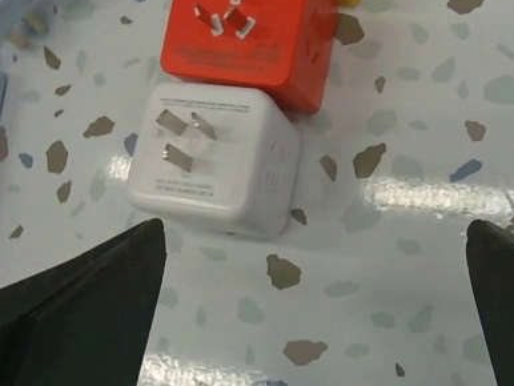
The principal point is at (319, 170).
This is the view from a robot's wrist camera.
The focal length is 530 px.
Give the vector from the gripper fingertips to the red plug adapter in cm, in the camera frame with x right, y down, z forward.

(-2.6, -8.2, 6.7)

